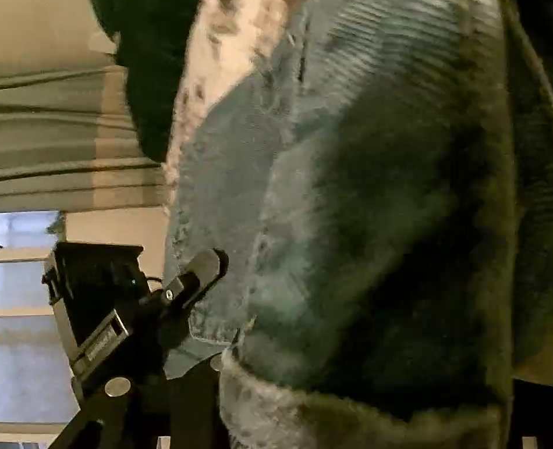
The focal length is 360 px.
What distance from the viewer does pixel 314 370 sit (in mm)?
63

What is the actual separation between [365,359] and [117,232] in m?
1.813

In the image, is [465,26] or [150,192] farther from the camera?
[150,192]

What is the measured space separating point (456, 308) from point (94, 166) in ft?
6.770

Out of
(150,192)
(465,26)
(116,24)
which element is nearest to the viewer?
(465,26)

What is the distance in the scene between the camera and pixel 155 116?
1.077 meters

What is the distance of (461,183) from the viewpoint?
5.7 centimetres

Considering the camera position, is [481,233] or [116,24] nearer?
[481,233]

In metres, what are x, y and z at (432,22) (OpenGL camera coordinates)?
(0.029, 0.040, -0.057)

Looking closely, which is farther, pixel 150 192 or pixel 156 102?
pixel 150 192

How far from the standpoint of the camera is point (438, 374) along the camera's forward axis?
0.058m

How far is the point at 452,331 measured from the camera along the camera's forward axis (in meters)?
0.058

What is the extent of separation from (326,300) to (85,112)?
2.266 m

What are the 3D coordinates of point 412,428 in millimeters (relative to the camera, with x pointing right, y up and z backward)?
(23, -38, -54)

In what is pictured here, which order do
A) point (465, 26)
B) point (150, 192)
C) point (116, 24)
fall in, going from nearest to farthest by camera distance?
point (465, 26) → point (116, 24) → point (150, 192)

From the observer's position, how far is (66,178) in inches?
67.04

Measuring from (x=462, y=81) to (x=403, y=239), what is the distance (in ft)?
0.105

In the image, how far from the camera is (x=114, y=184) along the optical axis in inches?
70.81

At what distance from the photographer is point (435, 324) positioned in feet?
0.195

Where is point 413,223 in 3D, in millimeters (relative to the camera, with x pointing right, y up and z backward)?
(24, 0, -61)

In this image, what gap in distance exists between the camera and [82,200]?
5.509 ft

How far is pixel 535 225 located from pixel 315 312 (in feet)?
0.166
